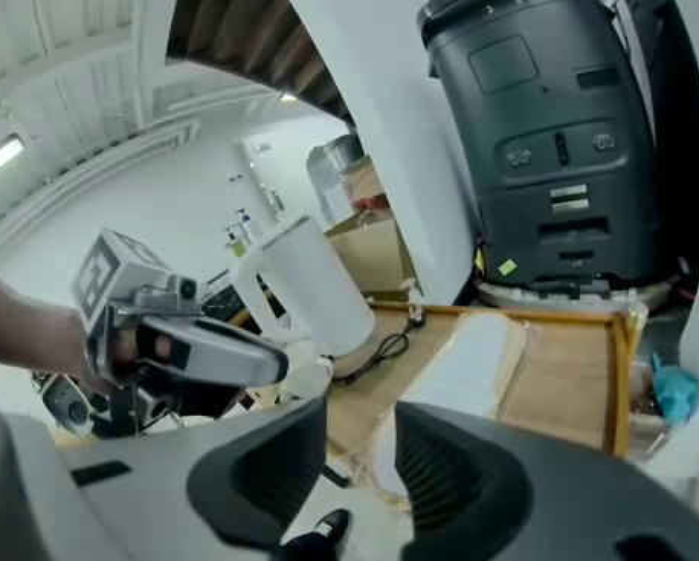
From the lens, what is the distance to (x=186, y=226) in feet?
7.851

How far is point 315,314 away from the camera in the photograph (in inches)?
15.68

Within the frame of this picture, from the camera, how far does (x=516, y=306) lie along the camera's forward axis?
2.110 feet

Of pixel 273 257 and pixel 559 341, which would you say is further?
pixel 273 257

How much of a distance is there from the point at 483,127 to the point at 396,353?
0.623 meters

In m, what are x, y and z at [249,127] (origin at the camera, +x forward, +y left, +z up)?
(2.802, 1.405, 2.124)

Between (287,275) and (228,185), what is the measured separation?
2.980 metres

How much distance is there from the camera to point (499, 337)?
0.250 meters

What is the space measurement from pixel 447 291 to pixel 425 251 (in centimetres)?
17.5

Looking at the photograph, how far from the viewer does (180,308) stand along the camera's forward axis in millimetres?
180

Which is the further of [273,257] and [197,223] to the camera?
[197,223]

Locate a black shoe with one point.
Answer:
(335,526)

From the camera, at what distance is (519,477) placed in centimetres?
3.8

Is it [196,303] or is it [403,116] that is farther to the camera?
[403,116]

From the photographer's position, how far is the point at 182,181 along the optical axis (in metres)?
2.354

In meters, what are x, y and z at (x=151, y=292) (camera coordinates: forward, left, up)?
(0.155, 0.159, -0.008)

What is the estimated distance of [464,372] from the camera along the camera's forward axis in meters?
0.232

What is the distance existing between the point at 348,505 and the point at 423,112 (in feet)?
4.791
